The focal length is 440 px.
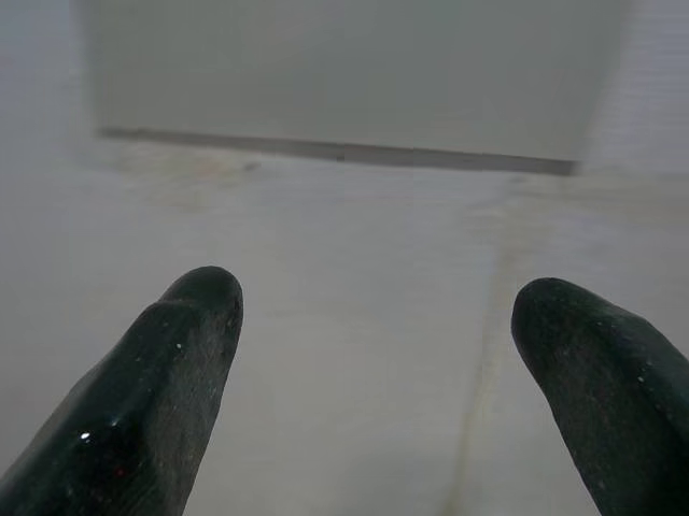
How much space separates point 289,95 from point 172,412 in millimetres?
227

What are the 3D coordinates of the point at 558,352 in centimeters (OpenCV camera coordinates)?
(4.0, 1.8, 8.5)

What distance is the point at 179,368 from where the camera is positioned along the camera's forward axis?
0.066 m

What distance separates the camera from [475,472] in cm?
42.3

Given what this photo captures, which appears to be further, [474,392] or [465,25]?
[474,392]

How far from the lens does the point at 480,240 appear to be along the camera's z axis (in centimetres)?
30.5

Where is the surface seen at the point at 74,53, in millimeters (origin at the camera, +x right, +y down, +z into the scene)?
(-158, -116, 251)

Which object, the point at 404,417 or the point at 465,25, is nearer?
the point at 465,25

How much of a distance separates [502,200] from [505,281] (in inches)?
2.50

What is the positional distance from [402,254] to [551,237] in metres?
0.103

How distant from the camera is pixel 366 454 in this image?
0.411m

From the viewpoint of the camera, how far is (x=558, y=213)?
29.5 cm

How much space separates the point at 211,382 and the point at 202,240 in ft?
0.782

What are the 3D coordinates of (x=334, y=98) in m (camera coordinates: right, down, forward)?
(-0.010, -0.093, 0.260)

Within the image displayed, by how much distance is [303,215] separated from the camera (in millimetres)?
297

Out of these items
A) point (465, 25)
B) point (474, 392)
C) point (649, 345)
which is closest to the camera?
point (649, 345)

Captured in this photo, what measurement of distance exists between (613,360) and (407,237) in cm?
23.6

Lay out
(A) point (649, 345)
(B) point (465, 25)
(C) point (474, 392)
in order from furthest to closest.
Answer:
(C) point (474, 392) > (B) point (465, 25) > (A) point (649, 345)

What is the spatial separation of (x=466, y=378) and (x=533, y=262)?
0.115 m

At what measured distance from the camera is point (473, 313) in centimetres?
33.4

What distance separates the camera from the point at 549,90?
10.11 inches

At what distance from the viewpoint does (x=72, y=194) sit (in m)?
0.291

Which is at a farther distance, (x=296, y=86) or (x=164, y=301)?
(x=296, y=86)
